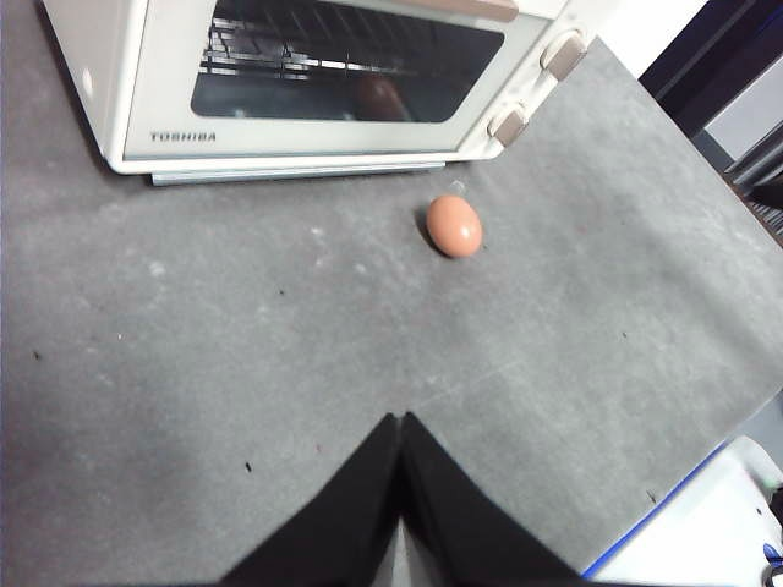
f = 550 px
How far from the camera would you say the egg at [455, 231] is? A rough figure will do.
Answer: 48 centimetres.
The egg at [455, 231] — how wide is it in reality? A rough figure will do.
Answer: 6 centimetres.
